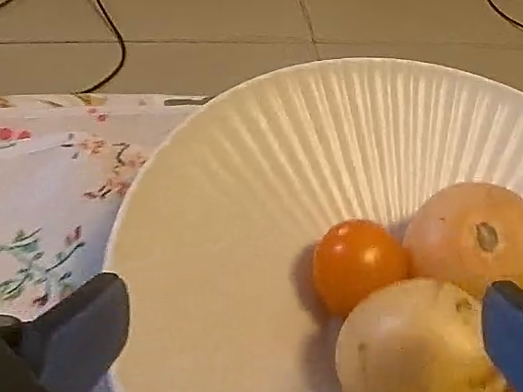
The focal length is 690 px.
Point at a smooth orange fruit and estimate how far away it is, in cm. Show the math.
Position in the image: (360, 258)
Edges: (314, 287), (393, 237)
Size in the image = √((393 - 314)² + (287 - 237)²) = 93 px
Physical size ≈ 2.9 cm
Distance = focal length · physical size / size in the image = 690 · 2.9 / 93 = 21.5 cm
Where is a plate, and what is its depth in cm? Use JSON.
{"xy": [221, 379], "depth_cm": 18.5}
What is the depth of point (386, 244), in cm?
21.4
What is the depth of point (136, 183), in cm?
20.5
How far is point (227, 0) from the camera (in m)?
0.883
